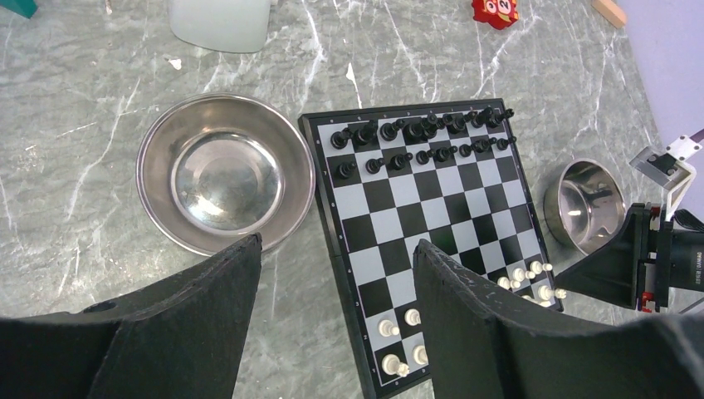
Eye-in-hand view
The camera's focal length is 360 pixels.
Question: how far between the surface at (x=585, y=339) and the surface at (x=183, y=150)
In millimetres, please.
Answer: The distance is about 323 mm.

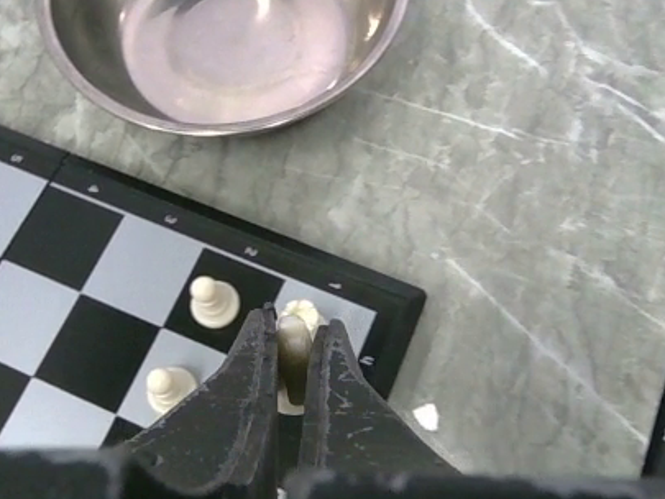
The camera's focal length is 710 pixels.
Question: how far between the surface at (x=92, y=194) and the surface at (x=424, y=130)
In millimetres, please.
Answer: The distance is about 130 mm.

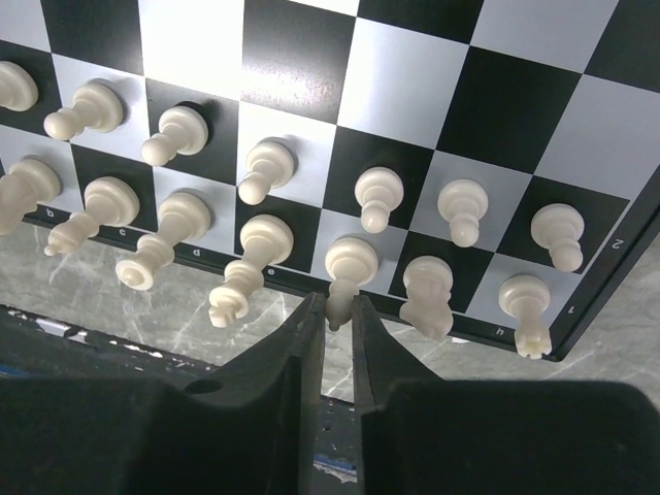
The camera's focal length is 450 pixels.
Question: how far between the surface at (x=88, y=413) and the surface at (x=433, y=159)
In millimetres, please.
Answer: The distance is about 124 mm.

